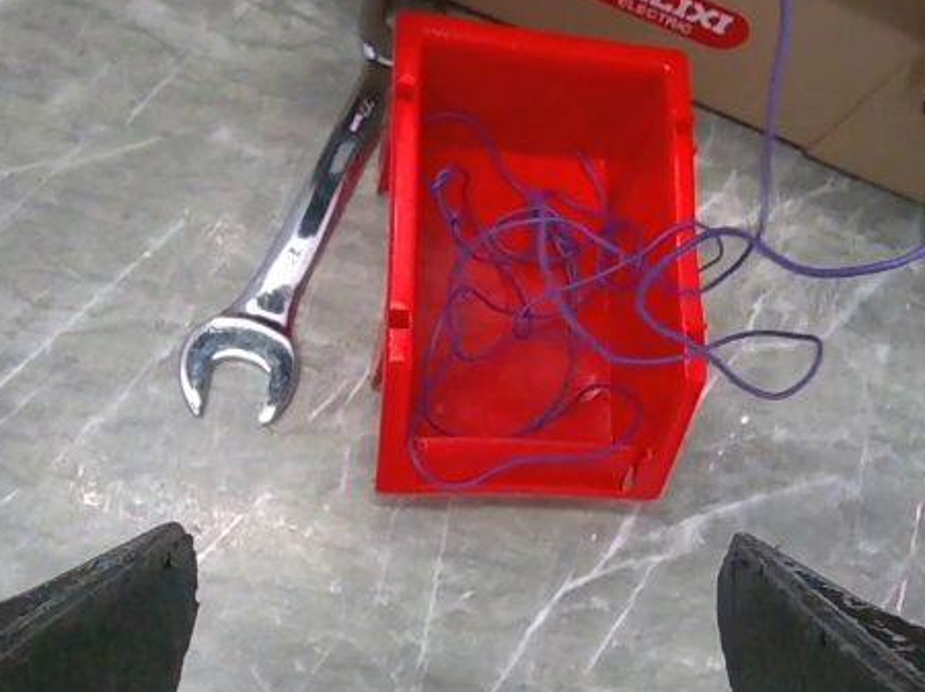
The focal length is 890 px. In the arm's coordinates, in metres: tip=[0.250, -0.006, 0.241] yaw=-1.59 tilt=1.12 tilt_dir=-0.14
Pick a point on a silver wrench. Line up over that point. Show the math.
Silver wrench: at (243, 333)
Going straight down, the gripper lands at: (347, 598)
Offset right in the picture ≈ -0.049 m
Offset up in the picture ≈ 0.108 m
Picture right, in the arm's axes = (cos(yaw), sin(yaw)) = (cos(-1.59), sin(-1.59)) = (-0.019, -1.000)
Picture up, in the arm's axes = (-sin(yaw), cos(yaw)) = (1.000, -0.019)
Move = offset right × picture right + offset up × picture up = -0.049 × (-0.019, -1.000) + 0.108 × (1.000, -0.019) = (0.109, 0.047) m
Target = tip + move = (0.250, -0.006) + (0.109, 0.047) = (0.359, 0.041) m
Length of the move = √(0.109² + 0.047²) = 0.119 m
Lined up already (within 0.02 m)? 0.119 ≥ 0.02, so no
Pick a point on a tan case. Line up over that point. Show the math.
Tan case: at (909, 9)
Going straight down, the gripper lands at: (347, 598)
Offset right in the picture ≈ 0.195 m
Offset up in the picture ≈ 0.222 m
Picture right, in the arm's axes = (cos(yaw), sin(yaw)) = (cos(-1.59), sin(-1.59)) = (-0.019, -1.000)
Picture up, in the arm's axes = (-sin(yaw), cos(yaw)) = (1.000, -0.019)
Move = offset right × picture right + offset up × picture up = 0.195 × (-0.019, -1.000) + 0.222 × (1.000, -0.019) = (0.218, -0.199) m
Target = tip + move = (0.250, -0.006) + (0.218, -0.199) = (0.468, -0.205) m
Length of the move = √(0.218² + (-0.199)²) = 0.295 m
Lined up already (within 0.02 m)? 0.295 ≥ 0.02, so no
